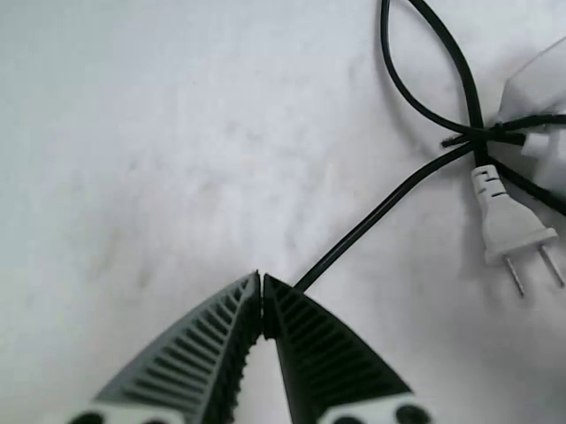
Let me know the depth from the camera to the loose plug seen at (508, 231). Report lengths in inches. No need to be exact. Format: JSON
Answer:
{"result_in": 5}
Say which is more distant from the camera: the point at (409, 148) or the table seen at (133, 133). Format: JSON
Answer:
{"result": "table seen at (133, 133)"}
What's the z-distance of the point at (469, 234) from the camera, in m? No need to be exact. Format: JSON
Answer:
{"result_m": 0.14}
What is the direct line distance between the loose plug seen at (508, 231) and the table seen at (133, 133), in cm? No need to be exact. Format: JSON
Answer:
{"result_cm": 15}
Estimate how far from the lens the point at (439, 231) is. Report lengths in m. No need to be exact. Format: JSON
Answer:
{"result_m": 0.14}
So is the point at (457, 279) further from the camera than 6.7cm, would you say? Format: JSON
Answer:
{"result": true}
